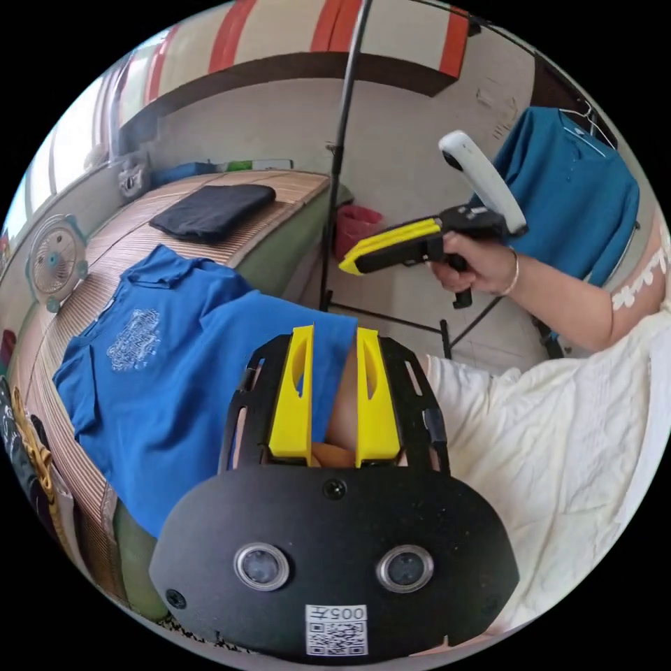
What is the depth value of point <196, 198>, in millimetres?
478 mm
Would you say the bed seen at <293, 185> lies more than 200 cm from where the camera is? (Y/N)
N
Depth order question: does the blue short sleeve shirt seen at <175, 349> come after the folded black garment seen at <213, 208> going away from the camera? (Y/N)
N
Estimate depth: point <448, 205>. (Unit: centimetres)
105.0 cm
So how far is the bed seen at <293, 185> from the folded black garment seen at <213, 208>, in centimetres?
43.0 cm
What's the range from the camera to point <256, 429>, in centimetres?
6.6 cm
